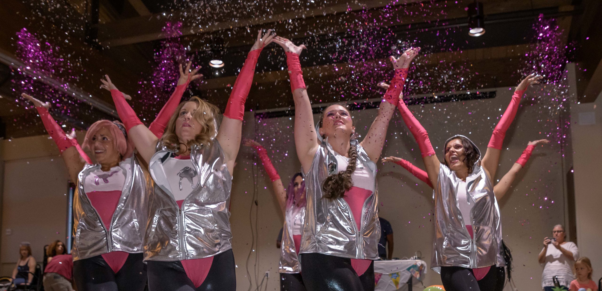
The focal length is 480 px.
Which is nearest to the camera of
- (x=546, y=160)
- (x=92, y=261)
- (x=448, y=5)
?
(x=92, y=261)

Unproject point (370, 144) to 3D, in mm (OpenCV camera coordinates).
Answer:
(359, -7, 2504)

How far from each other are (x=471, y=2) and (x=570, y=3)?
4.10 ft

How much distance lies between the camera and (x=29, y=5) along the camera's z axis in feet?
16.9

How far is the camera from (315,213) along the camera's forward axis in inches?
90.0

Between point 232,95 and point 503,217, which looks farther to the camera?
point 503,217

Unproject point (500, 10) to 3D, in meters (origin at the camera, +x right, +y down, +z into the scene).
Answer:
(2.38, -1.61, 5.75)

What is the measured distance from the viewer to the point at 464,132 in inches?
300

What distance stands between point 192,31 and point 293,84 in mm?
3612

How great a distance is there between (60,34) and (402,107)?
428 centimetres

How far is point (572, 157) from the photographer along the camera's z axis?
7.06 metres

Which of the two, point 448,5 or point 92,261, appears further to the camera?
point 448,5

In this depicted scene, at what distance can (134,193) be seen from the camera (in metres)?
3.01

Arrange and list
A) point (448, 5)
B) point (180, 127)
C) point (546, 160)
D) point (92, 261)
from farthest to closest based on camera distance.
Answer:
point (546, 160), point (448, 5), point (92, 261), point (180, 127)

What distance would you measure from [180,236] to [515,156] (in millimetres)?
6780

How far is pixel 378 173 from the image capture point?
27.0ft

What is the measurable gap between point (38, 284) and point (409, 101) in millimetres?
6302

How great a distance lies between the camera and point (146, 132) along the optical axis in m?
2.29

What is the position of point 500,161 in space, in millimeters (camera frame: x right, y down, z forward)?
(3173, 258, 7637)

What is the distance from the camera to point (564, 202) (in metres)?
7.35

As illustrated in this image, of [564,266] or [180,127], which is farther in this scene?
[564,266]

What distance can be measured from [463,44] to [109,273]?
5149 millimetres

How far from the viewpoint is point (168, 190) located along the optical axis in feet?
6.79
